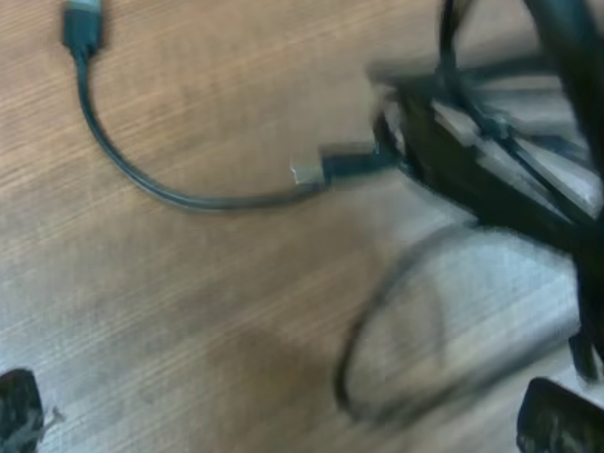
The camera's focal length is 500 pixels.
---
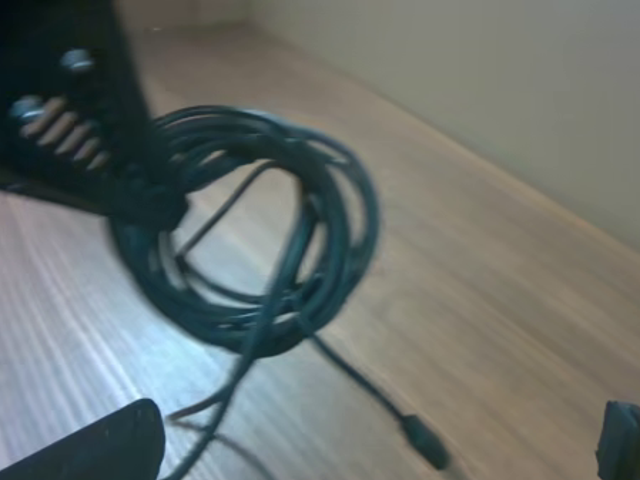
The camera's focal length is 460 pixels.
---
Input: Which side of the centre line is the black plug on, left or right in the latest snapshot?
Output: Right
